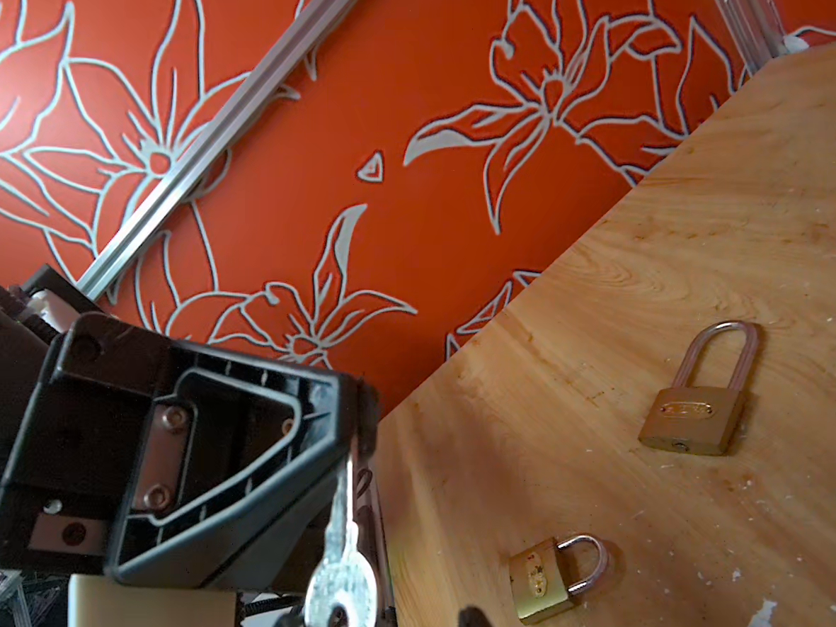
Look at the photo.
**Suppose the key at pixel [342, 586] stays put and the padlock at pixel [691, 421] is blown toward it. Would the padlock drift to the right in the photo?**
No

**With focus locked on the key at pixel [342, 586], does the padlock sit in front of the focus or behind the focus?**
Behind the focus

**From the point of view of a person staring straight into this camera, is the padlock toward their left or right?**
Left

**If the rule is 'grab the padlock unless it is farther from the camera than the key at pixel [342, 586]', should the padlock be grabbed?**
No

